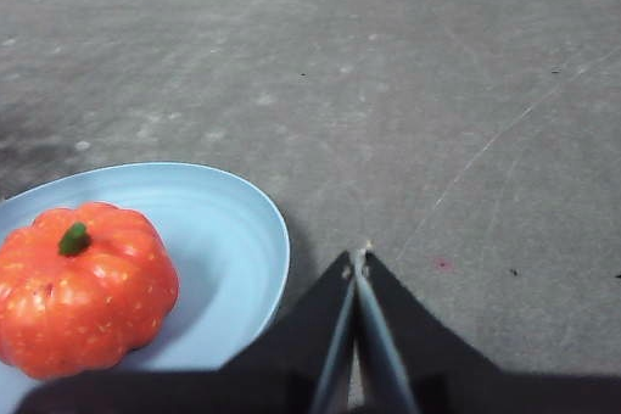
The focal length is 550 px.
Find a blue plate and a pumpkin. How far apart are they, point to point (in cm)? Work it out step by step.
Blue plate: at (244, 235), depth ≈ 31.6 cm
Pumpkin: at (74, 289), depth ≈ 22.2 cm
Offset in the image plane ≈ 4.9 cm
Depth offset = 31.6 - 22.2 = 9.4 cm
Total distance = √(offset in the image plane² + depth offset²) = √(4.9² + 9.4²) = 10.6 cm
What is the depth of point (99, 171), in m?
0.346
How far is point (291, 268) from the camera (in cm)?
30.2
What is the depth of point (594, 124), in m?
0.403
